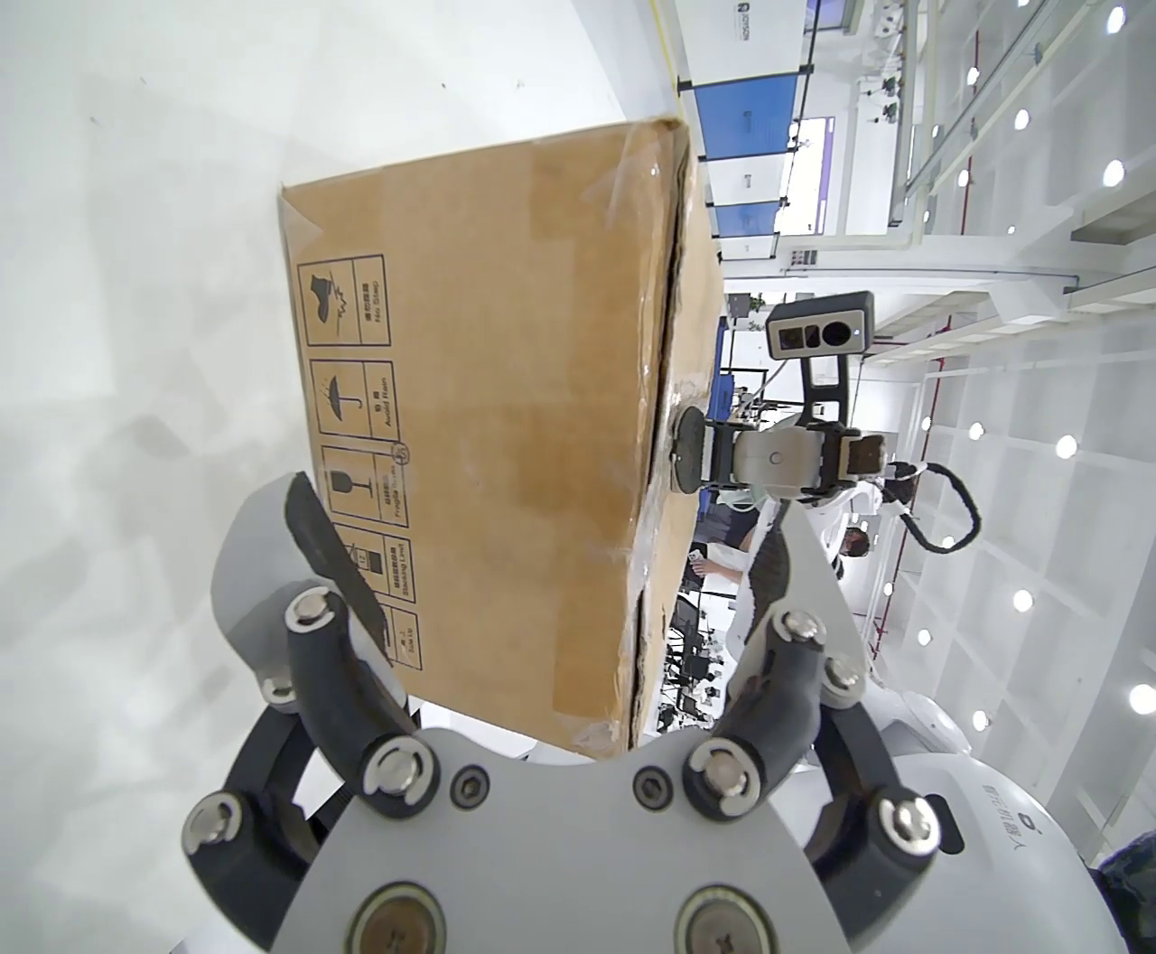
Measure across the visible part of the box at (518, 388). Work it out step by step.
Physical size ≈ 23.7 cm
Endpoints: (486, 149), (568, 748)
Apparent size = √((568 − 486)² + (748 − 149)²) = 605 px
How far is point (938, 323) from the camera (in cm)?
521.7
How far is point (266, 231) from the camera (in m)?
0.172
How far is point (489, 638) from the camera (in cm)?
19.3
